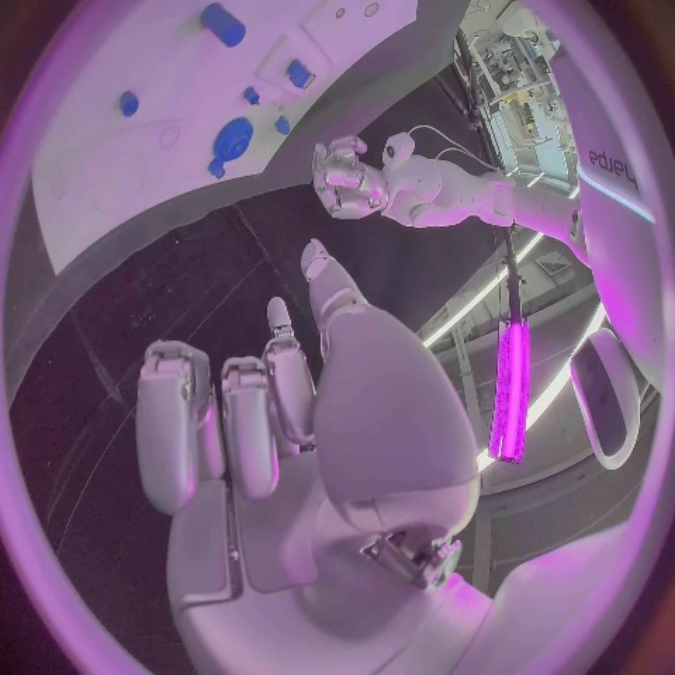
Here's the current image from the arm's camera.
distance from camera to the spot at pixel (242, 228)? 33.2 inches
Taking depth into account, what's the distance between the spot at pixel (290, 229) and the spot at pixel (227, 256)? 14.7 inches
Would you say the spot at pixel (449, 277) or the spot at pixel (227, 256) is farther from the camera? the spot at pixel (449, 277)
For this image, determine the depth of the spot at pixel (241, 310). 32.2 inches
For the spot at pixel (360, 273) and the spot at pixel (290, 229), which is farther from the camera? the spot at pixel (360, 273)
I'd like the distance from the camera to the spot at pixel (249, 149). 9.6 inches
